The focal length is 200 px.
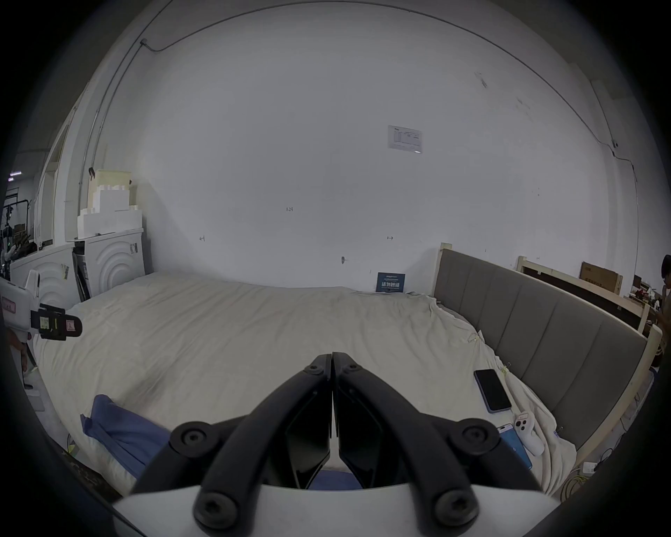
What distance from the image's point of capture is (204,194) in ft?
3.650

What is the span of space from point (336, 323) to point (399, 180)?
901 millimetres

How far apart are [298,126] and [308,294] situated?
1029 mm

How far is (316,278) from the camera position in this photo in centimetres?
123.0

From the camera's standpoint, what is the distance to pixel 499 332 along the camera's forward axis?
51.6 cm

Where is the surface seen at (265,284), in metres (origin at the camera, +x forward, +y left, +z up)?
(1.245, 0.458, -0.103)

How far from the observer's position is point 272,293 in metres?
1.037

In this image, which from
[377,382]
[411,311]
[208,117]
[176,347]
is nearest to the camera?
[377,382]

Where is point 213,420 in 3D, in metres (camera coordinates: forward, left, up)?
(0.293, 0.265, -0.327)

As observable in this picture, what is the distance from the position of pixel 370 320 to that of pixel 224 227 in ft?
3.501

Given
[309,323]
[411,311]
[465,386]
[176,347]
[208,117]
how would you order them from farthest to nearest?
[208,117] → [411,311] → [309,323] → [176,347] → [465,386]

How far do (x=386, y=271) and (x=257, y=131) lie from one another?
1230mm

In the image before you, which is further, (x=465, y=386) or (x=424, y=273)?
(x=424, y=273)

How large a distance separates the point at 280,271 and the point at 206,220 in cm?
64.7

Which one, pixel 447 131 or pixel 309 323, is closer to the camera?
pixel 309 323

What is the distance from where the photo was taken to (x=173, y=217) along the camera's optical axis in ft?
3.764

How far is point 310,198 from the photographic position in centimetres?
112.1

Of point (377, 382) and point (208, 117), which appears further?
point (208, 117)

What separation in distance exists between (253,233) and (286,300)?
0.513 m

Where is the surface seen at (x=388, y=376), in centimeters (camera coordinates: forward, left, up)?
(49.2, -14.8, -29.9)

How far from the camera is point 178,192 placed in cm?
110.4

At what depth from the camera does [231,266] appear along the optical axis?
122.3cm

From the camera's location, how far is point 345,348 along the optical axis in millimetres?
615
